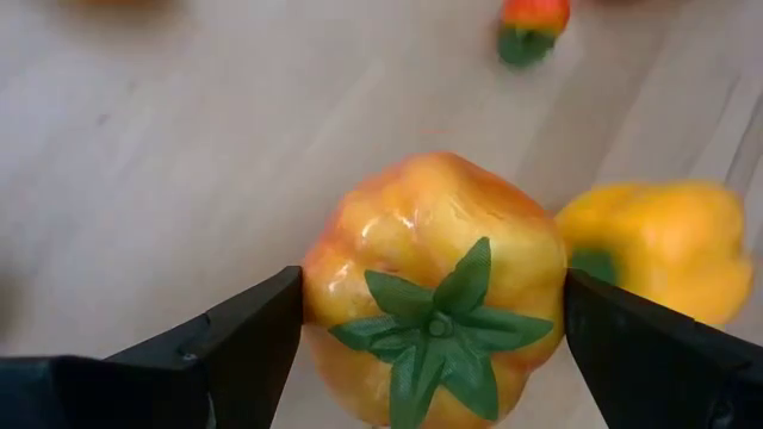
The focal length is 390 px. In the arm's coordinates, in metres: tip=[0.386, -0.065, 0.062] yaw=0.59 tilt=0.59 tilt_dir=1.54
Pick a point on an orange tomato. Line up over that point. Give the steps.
Orange tomato: at (432, 283)
Going straight down, the gripper lands at: (420, 285)
Error right in the picture ≈ -0.007 m (as if seen from straight overhead; perspective puts the point's pixel right of the landing spot)
Error up in the picture ≈ 0.002 m
Picture right, in the arm's axes = (cos(yaw), sin(yaw)) = (cos(0.59), sin(0.59)) = (0.831, 0.556)
Picture up, in the arm's axes = (-sin(yaw), cos(yaw)) = (-0.556, 0.831)
Move = error right × picture right + error up × picture up = -0.007 × (0.831, 0.556) + 0.002 × (-0.556, 0.831) = (-0.007, -0.002) m
New position = tip + move = (0.386, -0.065) + (-0.007, -0.002) = (0.379, -0.067) m
Distance to move = √((-0.007)² + (-0.002)²) = 0.007 m
Lined up before moving (within 0.02 m)? 0.007 < 0.02, so yes
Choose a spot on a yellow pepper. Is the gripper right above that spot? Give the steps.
Yellow pepper: at (668, 244)
Going straight down, the gripper lands at: (420, 285)
Error right in the picture ≈ 0.104 m
Error up in the picture ≈ 0.013 m
Picture right, in the arm's axes = (cos(yaw), sin(yaw)) = (cos(0.59), sin(0.59)) = (0.831, 0.556)
Picture up, in the arm's axes = (-sin(yaw), cos(yaw)) = (-0.556, 0.831)
Move = error right × picture right + error up × picture up = 0.104 × (0.831, 0.556) + 0.013 × (-0.556, 0.831) = (0.079, 0.069) m
New position = tip + move = (0.386, -0.065) + (0.079, 0.069) = (0.465, 0.004) m
Distance to move = √(0.079² + 0.069²) = 0.105 m
Lined up (within 0.02 m)? 0.105 ≥ 0.02, so no
